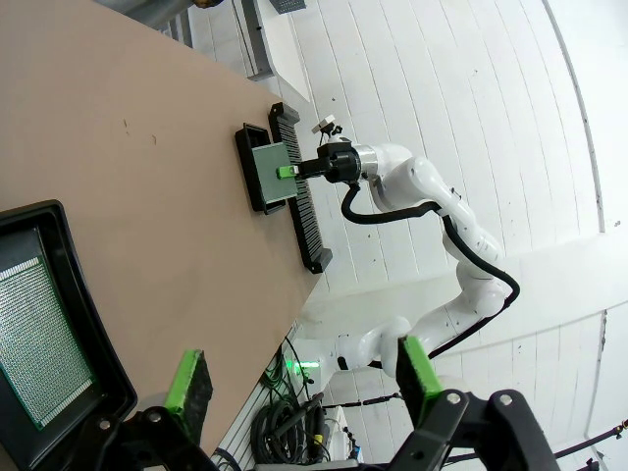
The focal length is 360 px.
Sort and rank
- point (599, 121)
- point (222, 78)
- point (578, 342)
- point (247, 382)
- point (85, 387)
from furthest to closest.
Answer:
point (578, 342) > point (599, 121) > point (222, 78) > point (247, 382) > point (85, 387)

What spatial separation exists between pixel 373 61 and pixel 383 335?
5.393 ft

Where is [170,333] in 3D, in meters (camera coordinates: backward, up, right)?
(-0.381, -0.108, -0.166)

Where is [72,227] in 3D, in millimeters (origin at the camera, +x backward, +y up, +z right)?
(-270, 12, -218)

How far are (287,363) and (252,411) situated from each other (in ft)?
0.836

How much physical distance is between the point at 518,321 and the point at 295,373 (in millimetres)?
1656

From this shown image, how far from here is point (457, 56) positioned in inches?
72.36

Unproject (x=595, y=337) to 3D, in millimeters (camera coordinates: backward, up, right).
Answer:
(-1916, -696, 2032)

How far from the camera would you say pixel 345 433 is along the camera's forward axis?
48.35 inches

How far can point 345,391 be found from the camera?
7.527 feet

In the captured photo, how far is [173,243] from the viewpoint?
424 millimetres

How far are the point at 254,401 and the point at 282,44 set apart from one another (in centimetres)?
128.6

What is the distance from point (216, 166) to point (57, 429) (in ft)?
1.537

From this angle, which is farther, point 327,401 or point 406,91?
point 327,401

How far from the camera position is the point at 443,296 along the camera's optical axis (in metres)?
2.012

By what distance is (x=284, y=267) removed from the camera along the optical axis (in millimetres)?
804

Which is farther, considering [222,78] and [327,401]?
[327,401]

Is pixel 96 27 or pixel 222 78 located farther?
pixel 222 78

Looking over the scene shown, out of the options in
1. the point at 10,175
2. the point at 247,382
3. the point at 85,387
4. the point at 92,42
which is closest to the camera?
the point at 10,175

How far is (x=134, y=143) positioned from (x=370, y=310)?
190.8 cm

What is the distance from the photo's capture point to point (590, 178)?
1.782 meters

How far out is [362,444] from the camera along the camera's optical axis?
7.954ft

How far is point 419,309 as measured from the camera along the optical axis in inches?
80.76
